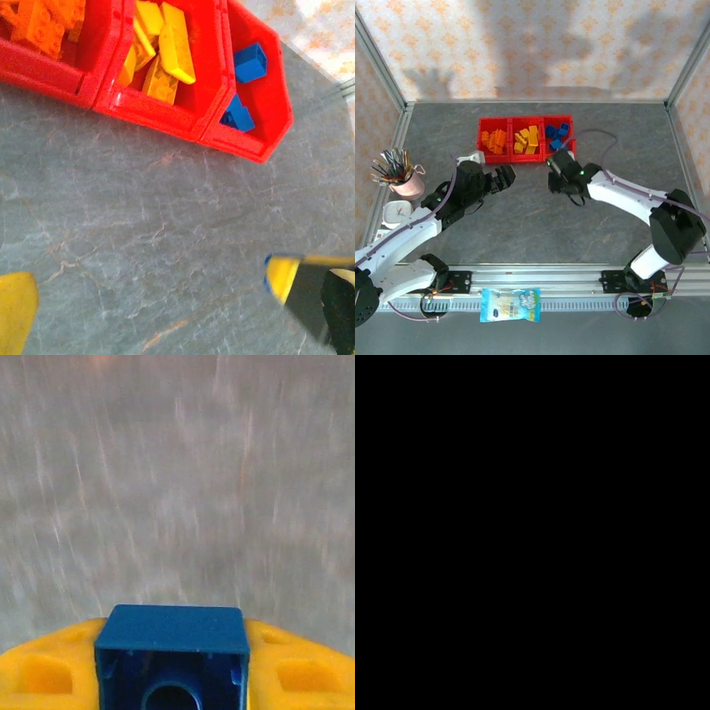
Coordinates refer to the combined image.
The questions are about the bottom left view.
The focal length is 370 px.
gripper tip distance to the small blue lego at (174, 665): 2.2 centimetres.
